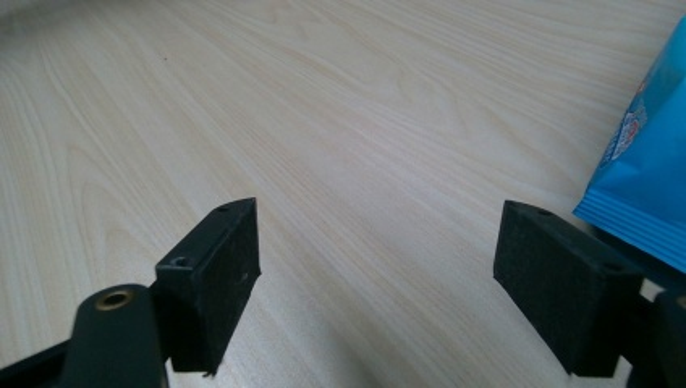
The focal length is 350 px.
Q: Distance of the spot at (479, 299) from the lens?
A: 133 mm
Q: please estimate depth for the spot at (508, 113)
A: 185 mm
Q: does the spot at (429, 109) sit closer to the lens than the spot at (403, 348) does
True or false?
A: false
